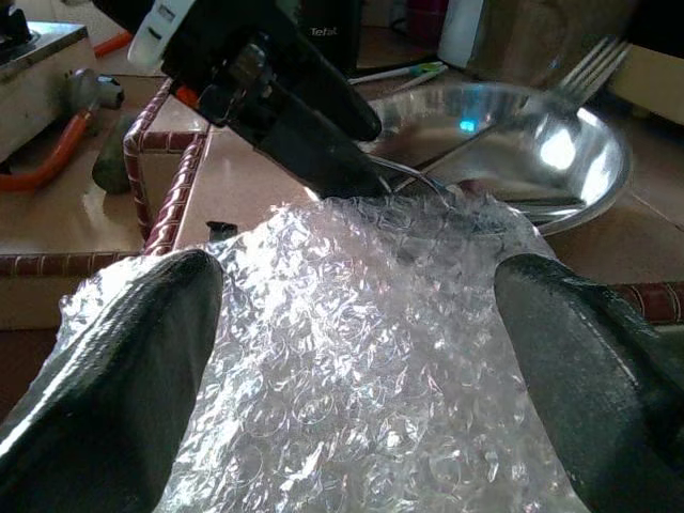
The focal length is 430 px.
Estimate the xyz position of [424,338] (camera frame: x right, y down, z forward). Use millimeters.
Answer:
(25, 26, 124)

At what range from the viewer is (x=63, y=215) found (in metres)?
0.425

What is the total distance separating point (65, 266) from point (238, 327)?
0.308 m

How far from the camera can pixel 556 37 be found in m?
0.378

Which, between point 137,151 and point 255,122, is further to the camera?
point 137,151

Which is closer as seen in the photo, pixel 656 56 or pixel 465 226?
pixel 465 226

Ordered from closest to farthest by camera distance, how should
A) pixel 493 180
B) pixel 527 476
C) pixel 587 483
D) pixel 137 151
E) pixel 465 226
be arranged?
pixel 587 483
pixel 527 476
pixel 465 226
pixel 493 180
pixel 137 151

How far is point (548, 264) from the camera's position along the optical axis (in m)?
0.086

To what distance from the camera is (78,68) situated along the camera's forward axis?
607mm

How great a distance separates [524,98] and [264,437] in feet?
0.772

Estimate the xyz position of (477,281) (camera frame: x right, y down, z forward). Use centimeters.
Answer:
(4.4, 1.1, 13.6)

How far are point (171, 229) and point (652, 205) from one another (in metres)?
0.295

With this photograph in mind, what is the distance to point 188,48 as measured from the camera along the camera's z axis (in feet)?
0.507

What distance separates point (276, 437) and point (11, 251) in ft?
1.275

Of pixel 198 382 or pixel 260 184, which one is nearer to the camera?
pixel 198 382

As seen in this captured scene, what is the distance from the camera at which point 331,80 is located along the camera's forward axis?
18.7 centimetres

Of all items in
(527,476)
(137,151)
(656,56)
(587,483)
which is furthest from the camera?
(656,56)

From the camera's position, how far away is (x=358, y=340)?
0.126 m

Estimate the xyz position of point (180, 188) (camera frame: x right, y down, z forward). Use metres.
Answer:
(-0.097, -0.036, 0.257)

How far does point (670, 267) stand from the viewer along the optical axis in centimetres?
21.9

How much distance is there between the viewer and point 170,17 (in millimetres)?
146

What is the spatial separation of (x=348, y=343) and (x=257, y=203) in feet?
0.463

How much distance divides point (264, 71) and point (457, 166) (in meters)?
0.144
